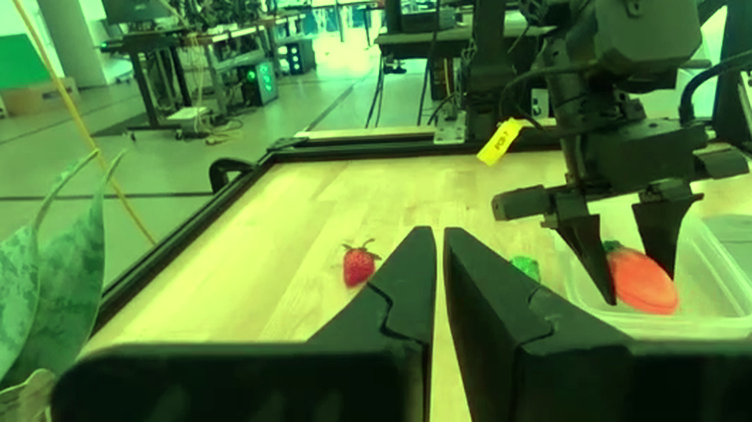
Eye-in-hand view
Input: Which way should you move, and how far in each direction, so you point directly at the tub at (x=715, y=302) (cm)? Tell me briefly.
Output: Slide 24.1 cm to the right and 16.6 cm down.
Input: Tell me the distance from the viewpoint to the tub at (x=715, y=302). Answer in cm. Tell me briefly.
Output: Roughly 36.2 cm.
